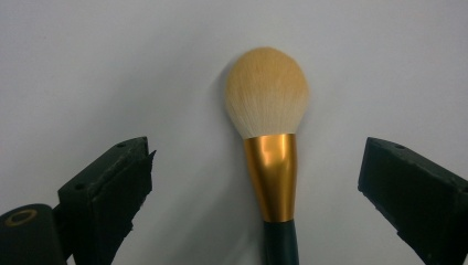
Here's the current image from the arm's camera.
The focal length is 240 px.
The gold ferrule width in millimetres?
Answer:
24 millimetres.
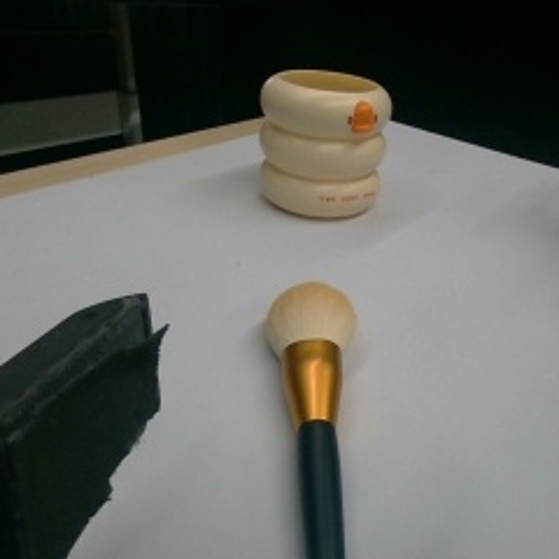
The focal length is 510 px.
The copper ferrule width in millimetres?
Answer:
26 millimetres.
